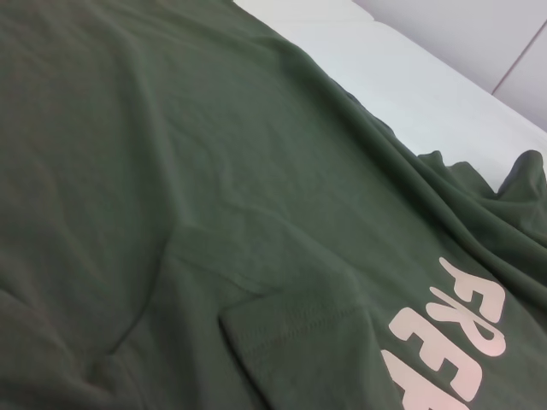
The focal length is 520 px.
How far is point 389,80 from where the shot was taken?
602 millimetres

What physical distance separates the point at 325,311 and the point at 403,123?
31.2 cm

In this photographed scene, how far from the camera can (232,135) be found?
356 mm

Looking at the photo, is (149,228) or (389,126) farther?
(389,126)

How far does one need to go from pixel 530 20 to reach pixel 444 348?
63.2 centimetres

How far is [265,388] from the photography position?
20.9cm

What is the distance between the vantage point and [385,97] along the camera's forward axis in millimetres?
553

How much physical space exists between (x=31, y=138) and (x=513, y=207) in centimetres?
33.5

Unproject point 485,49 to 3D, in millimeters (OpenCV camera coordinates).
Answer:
(323, -237, 782)

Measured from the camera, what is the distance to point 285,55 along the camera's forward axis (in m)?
0.480

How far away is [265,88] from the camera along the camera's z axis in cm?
43.3

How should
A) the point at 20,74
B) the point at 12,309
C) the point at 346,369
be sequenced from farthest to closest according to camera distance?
1. the point at 20,74
2. the point at 346,369
3. the point at 12,309

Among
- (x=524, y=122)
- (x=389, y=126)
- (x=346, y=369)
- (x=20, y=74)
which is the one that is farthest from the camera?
(x=524, y=122)

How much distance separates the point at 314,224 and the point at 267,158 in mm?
63

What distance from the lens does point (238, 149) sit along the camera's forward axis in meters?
0.346

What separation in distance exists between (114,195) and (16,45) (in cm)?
14.0

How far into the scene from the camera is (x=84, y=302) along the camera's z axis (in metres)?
0.208

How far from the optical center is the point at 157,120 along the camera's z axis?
0.328 meters

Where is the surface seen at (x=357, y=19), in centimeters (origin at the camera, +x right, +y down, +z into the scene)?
(13.0, -27.4, 75.8)

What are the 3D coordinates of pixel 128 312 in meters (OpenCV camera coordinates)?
(-0.057, 0.042, 0.213)

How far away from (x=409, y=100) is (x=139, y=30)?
30.8 centimetres

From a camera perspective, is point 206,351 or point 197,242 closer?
point 206,351

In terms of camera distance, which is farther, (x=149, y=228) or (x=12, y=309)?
(x=149, y=228)
